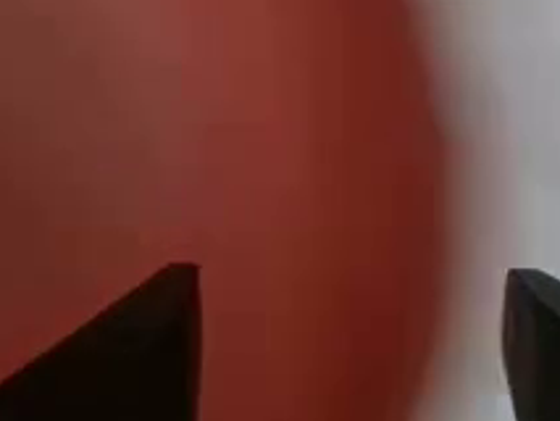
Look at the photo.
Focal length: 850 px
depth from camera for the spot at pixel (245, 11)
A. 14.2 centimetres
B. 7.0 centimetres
A
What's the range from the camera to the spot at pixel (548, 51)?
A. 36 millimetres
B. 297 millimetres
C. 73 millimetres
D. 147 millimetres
D
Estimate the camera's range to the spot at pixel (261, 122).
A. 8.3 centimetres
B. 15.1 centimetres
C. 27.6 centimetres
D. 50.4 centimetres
B
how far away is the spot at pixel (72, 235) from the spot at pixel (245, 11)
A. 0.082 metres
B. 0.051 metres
B
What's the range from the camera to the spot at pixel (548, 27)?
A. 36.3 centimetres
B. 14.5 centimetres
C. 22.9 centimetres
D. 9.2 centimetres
B
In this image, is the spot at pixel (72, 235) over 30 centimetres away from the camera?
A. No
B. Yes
A
